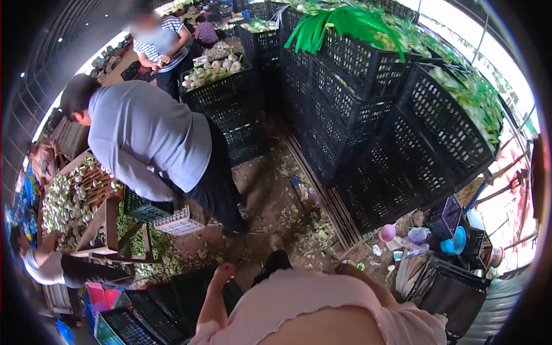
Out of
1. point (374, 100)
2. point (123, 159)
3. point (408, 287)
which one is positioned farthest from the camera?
point (408, 287)

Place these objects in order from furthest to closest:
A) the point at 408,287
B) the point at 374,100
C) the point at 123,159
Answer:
1. the point at 408,287
2. the point at 374,100
3. the point at 123,159

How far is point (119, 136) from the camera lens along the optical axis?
14.17 inches

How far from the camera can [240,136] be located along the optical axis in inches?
55.59

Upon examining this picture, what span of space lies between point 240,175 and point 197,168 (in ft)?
3.701

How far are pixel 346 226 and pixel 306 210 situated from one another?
0.376m

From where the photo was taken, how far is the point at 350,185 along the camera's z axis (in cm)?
127.3

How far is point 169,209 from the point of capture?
3.354 ft

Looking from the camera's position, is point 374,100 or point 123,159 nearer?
point 123,159

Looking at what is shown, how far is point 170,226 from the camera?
1.228 meters

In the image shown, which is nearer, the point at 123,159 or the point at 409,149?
the point at 123,159

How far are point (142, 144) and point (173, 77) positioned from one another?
1.488m

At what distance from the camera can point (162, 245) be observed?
1445 mm

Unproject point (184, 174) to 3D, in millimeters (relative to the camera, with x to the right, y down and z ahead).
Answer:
(-311, -15, 572)

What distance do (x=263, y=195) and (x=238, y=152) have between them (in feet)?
1.469

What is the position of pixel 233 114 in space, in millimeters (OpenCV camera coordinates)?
(-287, -460, 1202)

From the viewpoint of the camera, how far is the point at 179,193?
2.581ft

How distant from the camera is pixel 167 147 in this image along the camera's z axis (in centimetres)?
49.8

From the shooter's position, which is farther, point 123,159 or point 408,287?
point 408,287

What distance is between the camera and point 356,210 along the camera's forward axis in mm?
1271

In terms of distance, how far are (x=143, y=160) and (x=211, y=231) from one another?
3.700ft

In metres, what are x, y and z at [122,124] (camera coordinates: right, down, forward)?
(-0.438, -0.156, 0.358)

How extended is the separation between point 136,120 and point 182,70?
120.8 cm
